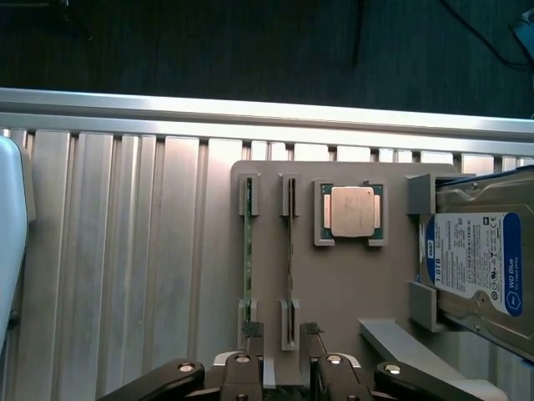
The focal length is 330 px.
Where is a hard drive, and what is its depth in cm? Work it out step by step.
Position in the image: (477, 241)
Edge pixels: (476, 177), (476, 332)
Size in pixels = 332 - 177 = 155 px
Real size ≈ 10.3 cm
Distance from the camera = focal length × real size / size in pixels = 330 × 10.3 / 155 = 21.9 cm
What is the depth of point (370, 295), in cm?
29.3
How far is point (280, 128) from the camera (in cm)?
30.7
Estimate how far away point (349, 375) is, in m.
0.098
